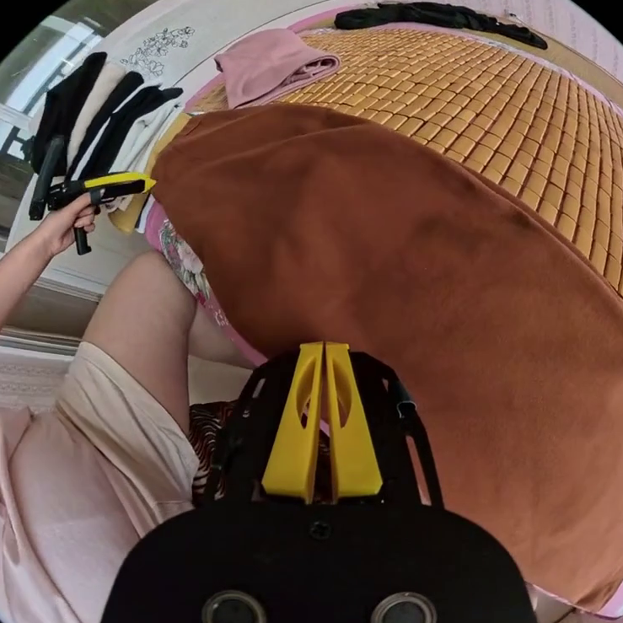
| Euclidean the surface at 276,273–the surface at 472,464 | 22cm |
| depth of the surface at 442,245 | 17cm |
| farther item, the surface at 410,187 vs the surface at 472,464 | The surface at 410,187 |
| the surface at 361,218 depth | 19cm |
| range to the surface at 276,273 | 21cm |
